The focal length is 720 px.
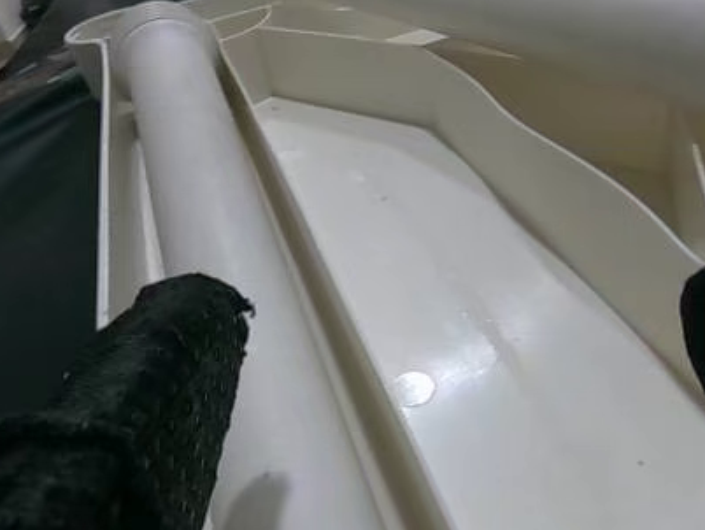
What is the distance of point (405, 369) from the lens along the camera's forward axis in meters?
0.19

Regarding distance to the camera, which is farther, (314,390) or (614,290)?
(614,290)

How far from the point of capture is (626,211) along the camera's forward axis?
19.1 centimetres

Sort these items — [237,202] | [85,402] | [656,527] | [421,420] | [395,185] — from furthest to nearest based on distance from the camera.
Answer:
[395,185]
[237,202]
[421,420]
[656,527]
[85,402]

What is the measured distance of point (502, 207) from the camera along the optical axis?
24.5 centimetres

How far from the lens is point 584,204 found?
208 millimetres

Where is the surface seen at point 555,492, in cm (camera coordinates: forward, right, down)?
(15.2, 4.3, 4.8)

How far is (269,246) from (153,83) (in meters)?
0.12

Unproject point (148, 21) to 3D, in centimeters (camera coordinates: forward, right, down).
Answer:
(33.3, -9.2, -11.0)

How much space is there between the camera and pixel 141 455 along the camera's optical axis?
2.69 inches

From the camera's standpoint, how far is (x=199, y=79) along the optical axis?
0.941 feet

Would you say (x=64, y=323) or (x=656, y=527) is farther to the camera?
(x=64, y=323)

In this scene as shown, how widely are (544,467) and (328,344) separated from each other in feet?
0.21

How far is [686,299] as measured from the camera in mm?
97

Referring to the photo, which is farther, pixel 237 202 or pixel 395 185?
pixel 395 185

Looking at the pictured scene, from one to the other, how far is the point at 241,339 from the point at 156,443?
0.114 feet

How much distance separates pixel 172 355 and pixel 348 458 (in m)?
0.07

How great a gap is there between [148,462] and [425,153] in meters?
0.23

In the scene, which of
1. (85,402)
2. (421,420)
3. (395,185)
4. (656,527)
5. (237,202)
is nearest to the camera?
(85,402)

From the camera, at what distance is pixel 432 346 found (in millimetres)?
199

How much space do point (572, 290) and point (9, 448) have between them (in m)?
0.17

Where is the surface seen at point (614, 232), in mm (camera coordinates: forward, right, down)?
(197, 74, -9)

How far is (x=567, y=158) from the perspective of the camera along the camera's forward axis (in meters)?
0.21
